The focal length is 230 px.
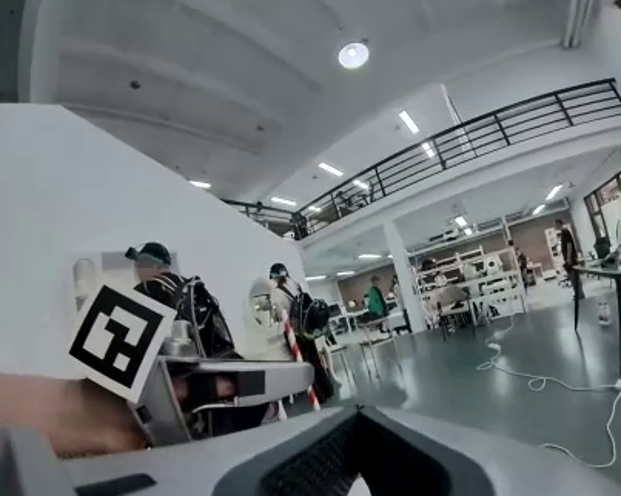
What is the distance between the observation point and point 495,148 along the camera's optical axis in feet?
11.41

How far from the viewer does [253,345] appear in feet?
8.64

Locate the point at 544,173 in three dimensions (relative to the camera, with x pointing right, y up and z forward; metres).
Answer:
(4.119, 1.654, 3.003)

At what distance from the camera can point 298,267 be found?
150.69 inches

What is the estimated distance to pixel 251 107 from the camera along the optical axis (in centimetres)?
585.4

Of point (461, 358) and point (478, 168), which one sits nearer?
point (461, 358)

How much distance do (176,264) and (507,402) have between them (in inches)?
124.58

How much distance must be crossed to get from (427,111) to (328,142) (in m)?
2.96

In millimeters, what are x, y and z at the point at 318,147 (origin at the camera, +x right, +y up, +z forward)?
(152, 2812, 6516)

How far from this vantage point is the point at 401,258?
4.50 metres

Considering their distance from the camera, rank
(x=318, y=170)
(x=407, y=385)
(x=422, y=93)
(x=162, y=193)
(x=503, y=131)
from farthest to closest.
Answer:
(x=318, y=170) > (x=422, y=93) > (x=503, y=131) > (x=162, y=193) > (x=407, y=385)

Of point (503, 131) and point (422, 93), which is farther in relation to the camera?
point (422, 93)

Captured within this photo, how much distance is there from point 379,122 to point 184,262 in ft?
20.97

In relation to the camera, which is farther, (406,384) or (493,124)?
(493,124)

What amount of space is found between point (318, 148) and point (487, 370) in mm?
6470

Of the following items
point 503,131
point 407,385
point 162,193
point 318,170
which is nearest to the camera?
point 407,385

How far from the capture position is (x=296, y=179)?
344.90 inches

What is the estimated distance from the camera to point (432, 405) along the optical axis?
1448 mm

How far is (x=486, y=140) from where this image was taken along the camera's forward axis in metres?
3.73

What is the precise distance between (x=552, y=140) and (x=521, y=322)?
3.11 meters

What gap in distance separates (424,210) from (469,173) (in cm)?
117.5

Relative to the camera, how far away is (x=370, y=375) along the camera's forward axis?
9.007ft

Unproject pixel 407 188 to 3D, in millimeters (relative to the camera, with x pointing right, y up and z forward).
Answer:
(1868, 1236, 4404)
